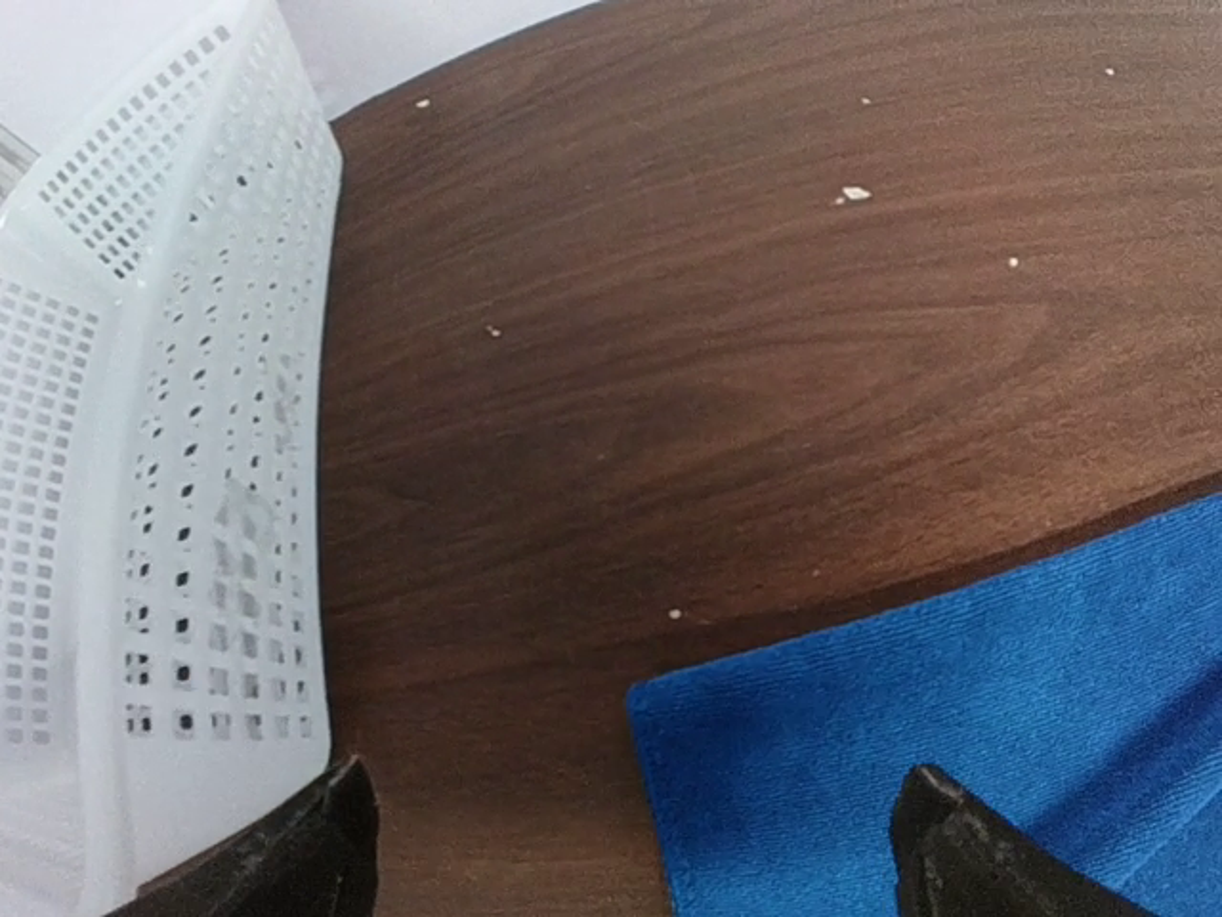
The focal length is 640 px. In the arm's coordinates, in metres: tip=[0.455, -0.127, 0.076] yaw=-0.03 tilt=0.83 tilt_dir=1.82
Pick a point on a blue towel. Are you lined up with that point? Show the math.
Blue towel: pixel (1058, 682)
Going straight down, the gripper lands at: (699, 778)
Gap right in the image ≈ 0.090 m
Gap up in the image ≈ 0.016 m
Image right, in the arm's axes = (cos(yaw), sin(yaw)) = (cos(-0.03), sin(-0.03)) = (1.000, -0.030)
Image up, in the arm's axes = (-sin(yaw), cos(yaw)) = (0.030, 1.000)
Move = gap right · image right + gap up · image up = 0.090 · (1.000, -0.030) + 0.016 · (0.030, 1.000) = (0.090, 0.013) m
Target = tip + move = (0.455, -0.127) + (0.090, 0.013) = (0.545, -0.114) m
Length of the move = √(0.090² + 0.013²) = 0.091 m
Lined up (within 0.02 m)? 0.091 ≥ 0.02, so no
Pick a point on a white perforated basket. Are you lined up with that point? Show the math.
White perforated basket: pixel (167, 237)
Going straight down, the gripper lands at: (699, 778)
Gap right in the image ≈ -0.097 m
Gap up in the image ≈ 0.106 m
Image right, in the arm's axes = (cos(yaw), sin(yaw)) = (cos(-0.03), sin(-0.03)) = (1.000, -0.030)
Image up, in the arm's axes = (-sin(yaw), cos(yaw)) = (0.030, 1.000)
Move = gap right · image right + gap up · image up = -0.097 · (1.000, -0.030) + 0.106 · (0.030, 1.000) = (-0.094, 0.109) m
Target = tip + move = (0.455, -0.127) + (-0.094, 0.109) = (0.361, -0.018) m
Length of the move = √((-0.094)² + 0.109²) = 0.144 m
Lined up (within 0.02 m)? 0.144 ≥ 0.02, so no
